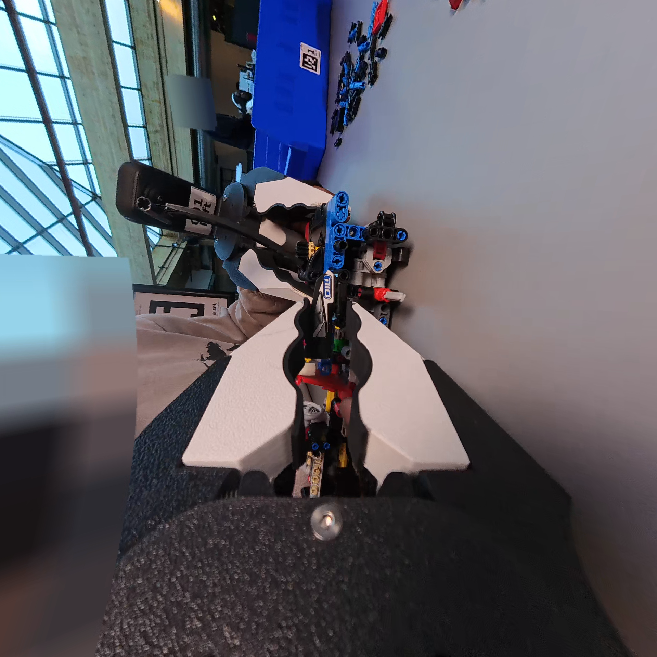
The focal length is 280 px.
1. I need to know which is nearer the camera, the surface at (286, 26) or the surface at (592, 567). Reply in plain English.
The surface at (592, 567) sits closer.
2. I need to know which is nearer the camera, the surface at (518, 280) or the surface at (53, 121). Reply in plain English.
The surface at (518, 280) sits closer.
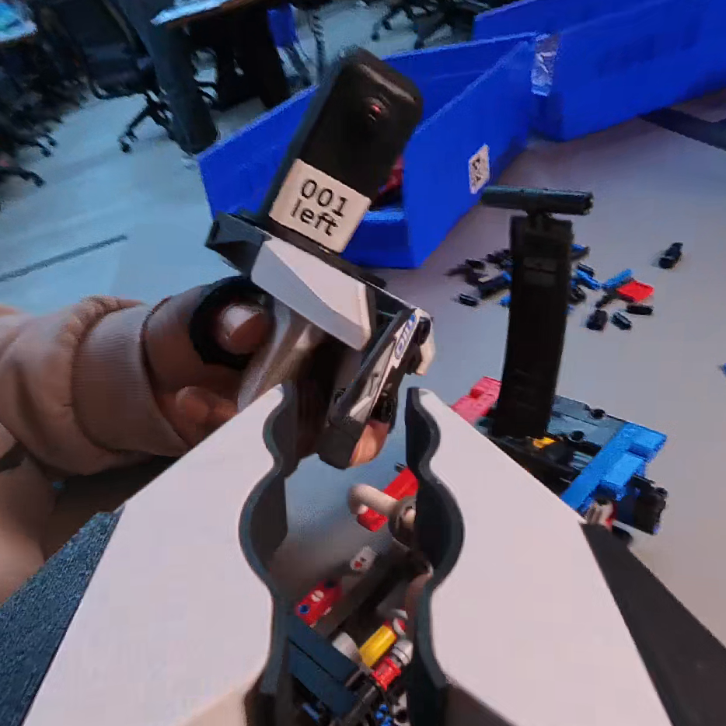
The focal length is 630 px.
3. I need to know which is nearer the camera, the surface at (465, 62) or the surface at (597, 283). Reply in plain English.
The surface at (597, 283) sits closer.
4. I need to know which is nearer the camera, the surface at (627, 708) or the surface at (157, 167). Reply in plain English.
The surface at (627, 708) sits closer.
